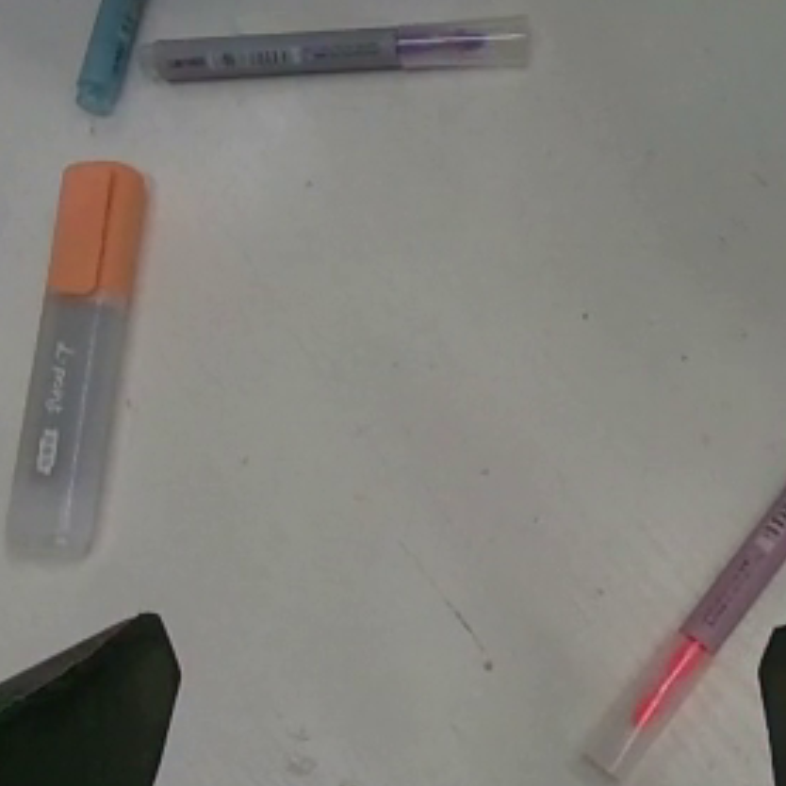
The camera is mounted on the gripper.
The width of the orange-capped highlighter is 23 millimetres.
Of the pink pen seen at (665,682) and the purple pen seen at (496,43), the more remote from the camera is the purple pen.
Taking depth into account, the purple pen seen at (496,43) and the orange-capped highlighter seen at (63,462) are 174 millimetres apart.
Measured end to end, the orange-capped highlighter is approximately 115 millimetres.
